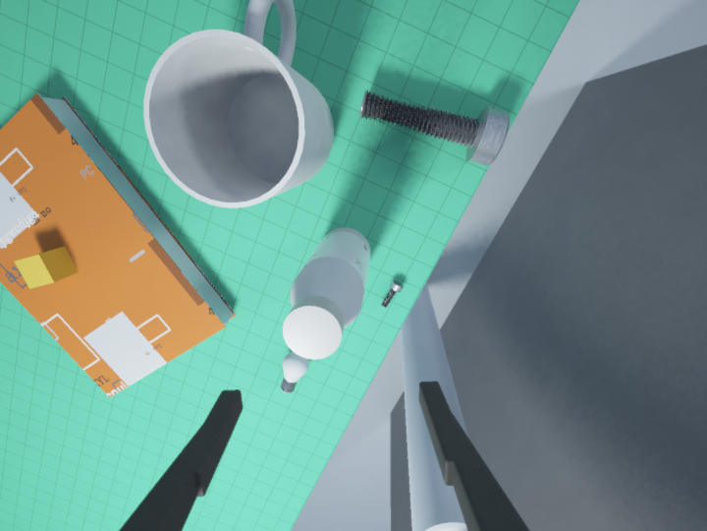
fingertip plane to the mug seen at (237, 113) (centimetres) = 18.0
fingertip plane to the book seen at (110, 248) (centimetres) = 18.0
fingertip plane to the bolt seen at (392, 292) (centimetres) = 17.2
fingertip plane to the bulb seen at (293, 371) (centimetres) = 17.1
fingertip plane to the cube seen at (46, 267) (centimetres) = 16.1
